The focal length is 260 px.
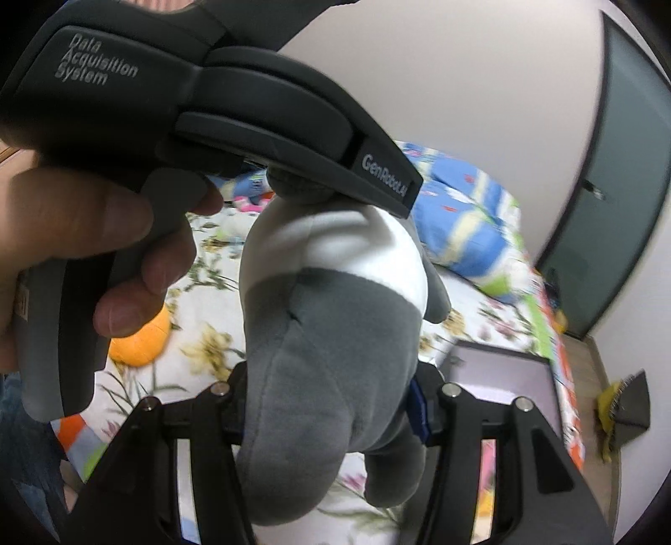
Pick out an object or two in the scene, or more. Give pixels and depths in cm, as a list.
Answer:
- orange plush (142, 340): 30.8 cm

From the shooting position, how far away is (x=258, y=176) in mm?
712

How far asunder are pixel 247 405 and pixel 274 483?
1.17 inches

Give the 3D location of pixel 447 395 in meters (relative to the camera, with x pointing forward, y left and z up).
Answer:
(0.078, -0.039, -0.044)

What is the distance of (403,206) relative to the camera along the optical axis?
94 mm

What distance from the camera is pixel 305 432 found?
70 millimetres

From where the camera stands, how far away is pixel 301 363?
3.16 inches

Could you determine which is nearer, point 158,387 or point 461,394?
point 461,394

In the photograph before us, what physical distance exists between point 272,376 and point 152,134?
0.075 metres

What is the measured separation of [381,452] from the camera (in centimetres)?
11.8

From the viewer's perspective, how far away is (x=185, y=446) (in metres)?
0.242

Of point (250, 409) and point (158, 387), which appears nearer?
point (250, 409)

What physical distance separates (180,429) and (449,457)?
86mm

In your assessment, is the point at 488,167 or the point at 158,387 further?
the point at 488,167

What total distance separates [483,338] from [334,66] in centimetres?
128.1

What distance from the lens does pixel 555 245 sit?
1037 mm

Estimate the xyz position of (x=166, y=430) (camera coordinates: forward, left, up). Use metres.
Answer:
(0.063, 0.060, -0.056)

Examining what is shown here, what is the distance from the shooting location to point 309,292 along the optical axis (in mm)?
92
